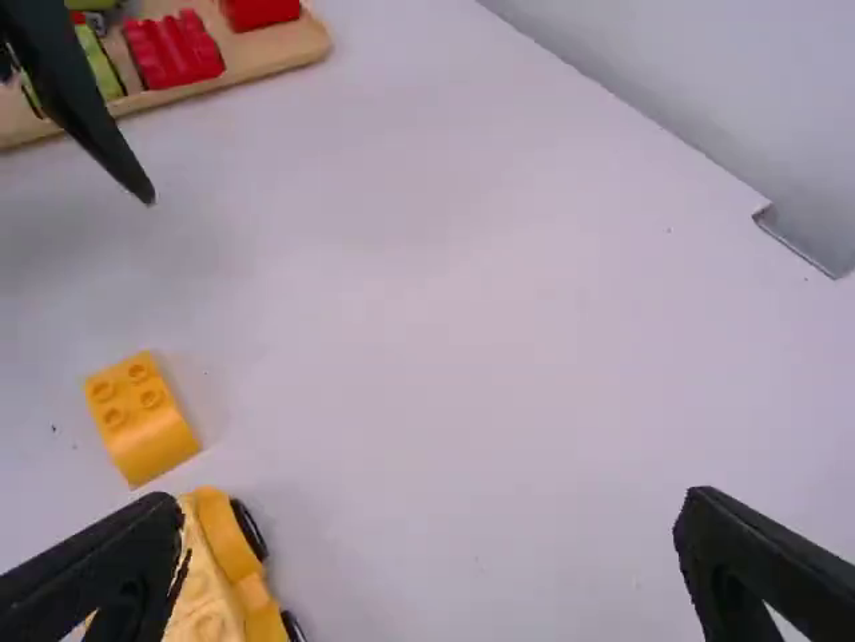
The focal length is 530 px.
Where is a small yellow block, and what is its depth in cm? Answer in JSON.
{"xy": [147, 435], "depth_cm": 22.4}
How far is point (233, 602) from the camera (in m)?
0.174
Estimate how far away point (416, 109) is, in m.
0.409
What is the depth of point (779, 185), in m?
0.375
